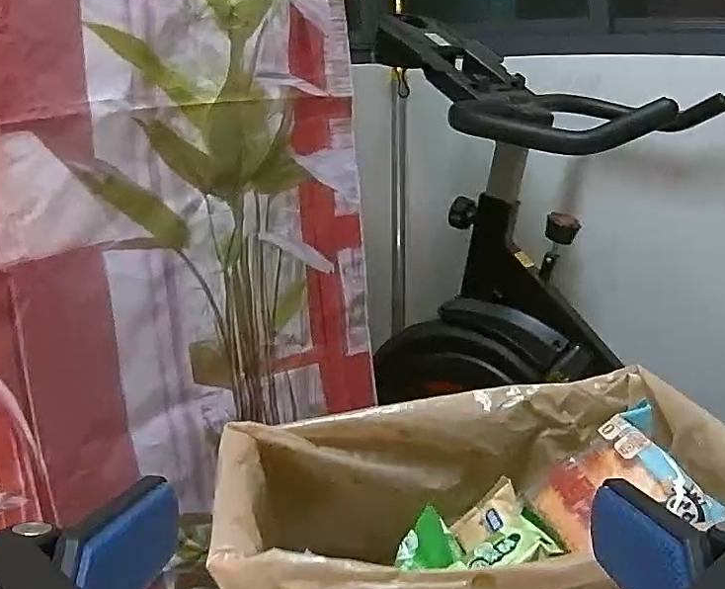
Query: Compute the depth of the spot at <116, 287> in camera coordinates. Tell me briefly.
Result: It's about 708 mm away.
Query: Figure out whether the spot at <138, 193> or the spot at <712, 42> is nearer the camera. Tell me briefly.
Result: The spot at <138, 193> is the nearer one.
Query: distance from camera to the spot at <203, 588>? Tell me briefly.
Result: The depth is 829 mm.
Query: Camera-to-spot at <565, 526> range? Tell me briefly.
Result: 381 mm or so.
